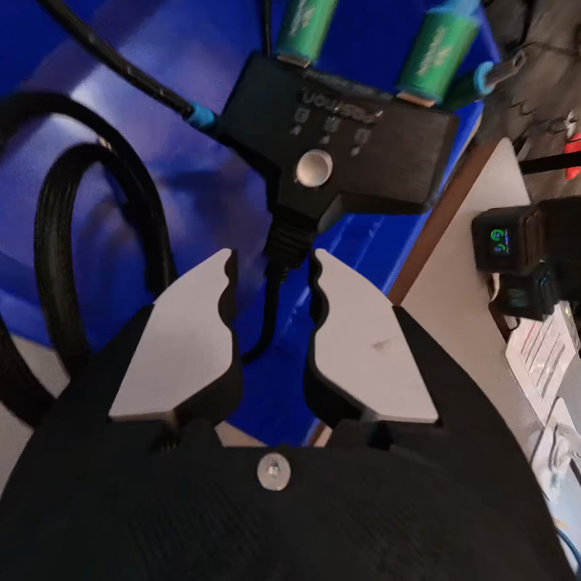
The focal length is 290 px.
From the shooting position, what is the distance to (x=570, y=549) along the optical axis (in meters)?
0.760

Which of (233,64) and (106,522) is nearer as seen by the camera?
(106,522)

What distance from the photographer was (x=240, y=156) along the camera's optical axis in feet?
0.398

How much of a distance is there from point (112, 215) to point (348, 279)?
0.149 m

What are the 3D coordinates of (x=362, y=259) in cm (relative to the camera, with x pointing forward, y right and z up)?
(17.9, 4.4, 2.1)

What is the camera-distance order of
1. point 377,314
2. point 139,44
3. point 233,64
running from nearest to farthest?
1. point 377,314
2. point 139,44
3. point 233,64

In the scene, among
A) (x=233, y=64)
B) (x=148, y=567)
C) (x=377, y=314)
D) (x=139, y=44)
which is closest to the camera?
(x=148, y=567)

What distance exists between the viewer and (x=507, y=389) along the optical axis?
19.65 inches

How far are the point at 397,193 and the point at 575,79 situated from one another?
3.466m

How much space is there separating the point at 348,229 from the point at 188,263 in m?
0.113

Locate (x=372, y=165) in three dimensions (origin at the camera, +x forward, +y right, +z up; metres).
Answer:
(0.109, 0.031, 0.049)

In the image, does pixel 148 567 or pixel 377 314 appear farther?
pixel 377 314

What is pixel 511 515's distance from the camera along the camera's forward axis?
2.12 inches

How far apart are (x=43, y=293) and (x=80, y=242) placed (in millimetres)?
94

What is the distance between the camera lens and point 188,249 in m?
0.195

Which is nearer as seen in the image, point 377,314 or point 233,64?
point 377,314

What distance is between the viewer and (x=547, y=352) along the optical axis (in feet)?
1.869

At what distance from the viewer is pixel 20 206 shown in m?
0.143

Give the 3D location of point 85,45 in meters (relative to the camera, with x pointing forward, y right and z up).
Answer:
(0.082, -0.066, 0.079)

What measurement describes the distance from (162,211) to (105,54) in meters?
0.088

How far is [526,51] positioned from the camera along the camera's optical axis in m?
1.799

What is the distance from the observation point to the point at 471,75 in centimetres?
11.5

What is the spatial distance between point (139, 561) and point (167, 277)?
0.151 m
